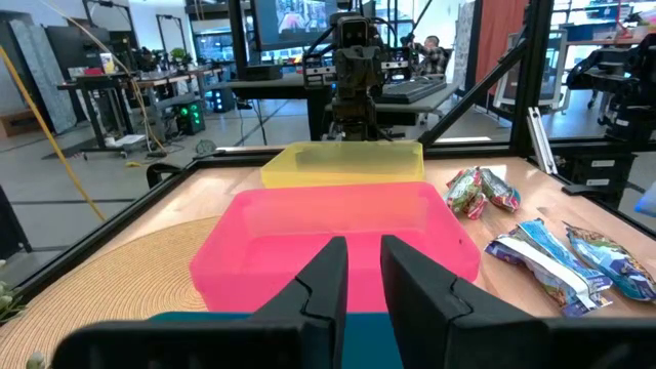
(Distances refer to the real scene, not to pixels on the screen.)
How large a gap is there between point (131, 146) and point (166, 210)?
3.84m

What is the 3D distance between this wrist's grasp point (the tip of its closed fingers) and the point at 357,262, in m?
0.29

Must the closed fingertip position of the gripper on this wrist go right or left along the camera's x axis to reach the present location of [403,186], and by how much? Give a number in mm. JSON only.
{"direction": "right", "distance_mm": 84}

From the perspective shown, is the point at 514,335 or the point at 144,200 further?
the point at 144,200

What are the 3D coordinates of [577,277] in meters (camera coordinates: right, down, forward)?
(0.228, 0.082, 0.303)

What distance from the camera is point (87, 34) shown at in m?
3.63

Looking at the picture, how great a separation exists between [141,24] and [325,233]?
16.867 feet

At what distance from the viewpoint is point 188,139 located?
4028 millimetres

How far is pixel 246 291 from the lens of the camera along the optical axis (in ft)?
0.93

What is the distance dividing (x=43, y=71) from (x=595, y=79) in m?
5.22

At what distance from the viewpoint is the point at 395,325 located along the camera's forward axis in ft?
0.30

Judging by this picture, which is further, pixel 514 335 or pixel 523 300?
pixel 523 300

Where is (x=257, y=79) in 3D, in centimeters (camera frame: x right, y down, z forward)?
(-27.3, -40.9, 124.3)

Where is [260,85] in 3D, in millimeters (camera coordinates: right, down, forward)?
(-252, -372, 1201)

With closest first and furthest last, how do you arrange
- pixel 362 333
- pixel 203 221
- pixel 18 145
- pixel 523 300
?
pixel 362 333 < pixel 523 300 < pixel 203 221 < pixel 18 145

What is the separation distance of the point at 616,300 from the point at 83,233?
2714 millimetres

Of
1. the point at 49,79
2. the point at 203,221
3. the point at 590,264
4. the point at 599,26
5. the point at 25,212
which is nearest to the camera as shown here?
the point at 590,264

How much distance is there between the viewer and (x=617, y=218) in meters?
0.46

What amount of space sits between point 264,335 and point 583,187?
2.174 feet

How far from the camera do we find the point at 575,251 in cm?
38.8

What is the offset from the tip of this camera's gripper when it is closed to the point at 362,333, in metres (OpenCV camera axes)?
(0.012, 0.082, 0.120)

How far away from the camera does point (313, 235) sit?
1.485 feet

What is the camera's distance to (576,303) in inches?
11.45

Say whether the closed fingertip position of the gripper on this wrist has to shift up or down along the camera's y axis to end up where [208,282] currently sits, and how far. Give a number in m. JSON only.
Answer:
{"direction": "down", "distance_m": 0.061}

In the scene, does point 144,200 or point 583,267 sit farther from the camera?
point 144,200

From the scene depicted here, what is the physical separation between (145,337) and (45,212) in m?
3.33

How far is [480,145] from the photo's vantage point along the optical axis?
76.1 centimetres
